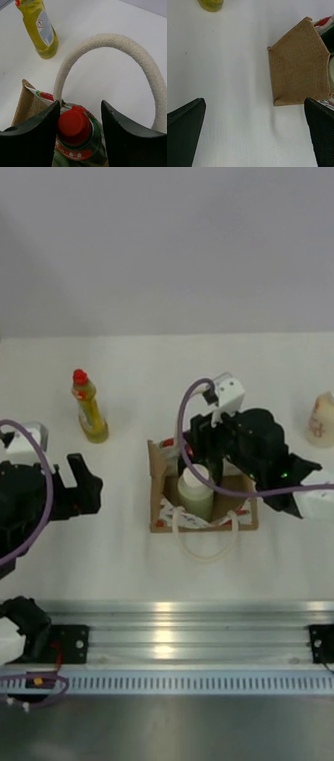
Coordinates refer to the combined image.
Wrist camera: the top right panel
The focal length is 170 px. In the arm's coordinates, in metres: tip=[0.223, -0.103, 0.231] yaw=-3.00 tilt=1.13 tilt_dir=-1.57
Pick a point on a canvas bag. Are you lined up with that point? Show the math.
Canvas bag: pixel (298, 62)
Where the gripper would land if lowered vertically: (225, 113)
Error right in the picture ≈ 0.115 m
Error up in the picture ≈ 0.084 m
Picture right, in the arm's axes = (cos(yaw), sin(yaw)) = (cos(-3.00), sin(-3.00)) = (-0.990, -0.141)
Picture up, in the arm's axes = (-sin(yaw), cos(yaw)) = (0.141, -0.990)
Move = error right × picture right + error up × picture up = 0.115 × (-0.990, -0.141) + 0.084 × (0.141, -0.990) = (-0.102, -0.099) m
Target = tip + move = (0.223, -0.103) + (-0.102, -0.099) = (0.121, -0.202) m
Length of the move = √((-0.102)² + (-0.099)²) = 0.142 m
Lined up (within 0.02 m)? 0.142 ≥ 0.02, so no
